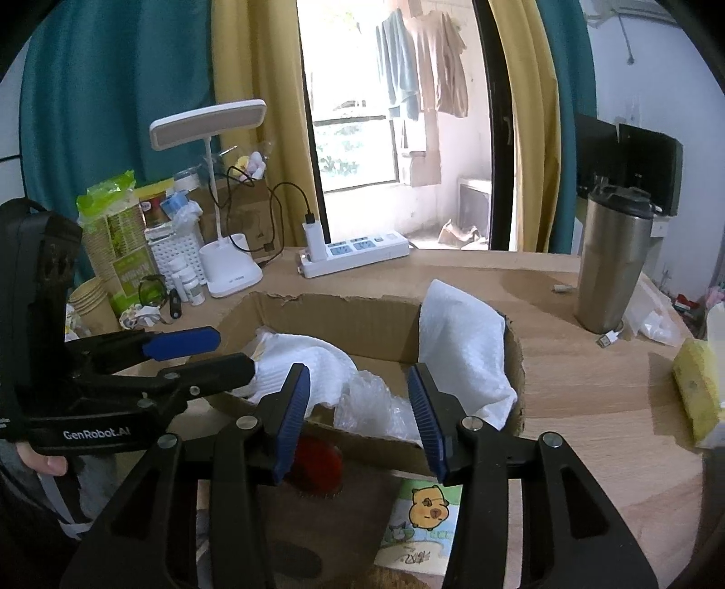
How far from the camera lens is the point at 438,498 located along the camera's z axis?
0.133 metres

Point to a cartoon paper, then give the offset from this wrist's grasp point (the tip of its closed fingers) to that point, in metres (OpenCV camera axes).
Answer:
[425,511], offset (0.039, 0.092, -0.003)

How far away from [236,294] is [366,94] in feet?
6.470

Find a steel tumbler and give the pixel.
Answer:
(611, 263)

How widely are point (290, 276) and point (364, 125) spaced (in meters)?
2.142

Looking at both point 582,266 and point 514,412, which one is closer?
point 514,412

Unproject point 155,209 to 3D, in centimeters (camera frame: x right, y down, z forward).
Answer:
(-37.3, -15.9, 39.6)

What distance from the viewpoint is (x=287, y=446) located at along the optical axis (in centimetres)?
7.7

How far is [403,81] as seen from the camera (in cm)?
117.0

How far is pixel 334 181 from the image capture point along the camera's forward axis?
89.28 inches

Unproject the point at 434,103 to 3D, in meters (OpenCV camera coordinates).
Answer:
(0.470, -1.195, 1.381)

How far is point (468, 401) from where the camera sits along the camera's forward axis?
0.492 feet

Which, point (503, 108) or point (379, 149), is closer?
point (503, 108)

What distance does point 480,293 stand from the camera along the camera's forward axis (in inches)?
14.11

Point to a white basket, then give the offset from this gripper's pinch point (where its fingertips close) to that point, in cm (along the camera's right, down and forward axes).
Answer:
(176, 253), offset (-33.7, -11.6, 30.4)

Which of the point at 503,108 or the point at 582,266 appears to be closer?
the point at 582,266

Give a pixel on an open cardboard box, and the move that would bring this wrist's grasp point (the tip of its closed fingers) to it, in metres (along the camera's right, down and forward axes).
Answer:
(344, 312), offset (-0.015, -0.021, 0.132)

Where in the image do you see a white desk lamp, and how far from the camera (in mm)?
(226, 271), 461 mm

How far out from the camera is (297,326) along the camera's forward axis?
28.9cm

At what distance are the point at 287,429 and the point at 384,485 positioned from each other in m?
0.134

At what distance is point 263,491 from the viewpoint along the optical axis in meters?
0.167

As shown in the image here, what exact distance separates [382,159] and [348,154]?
31.4cm

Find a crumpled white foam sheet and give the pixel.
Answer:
(307, 362)
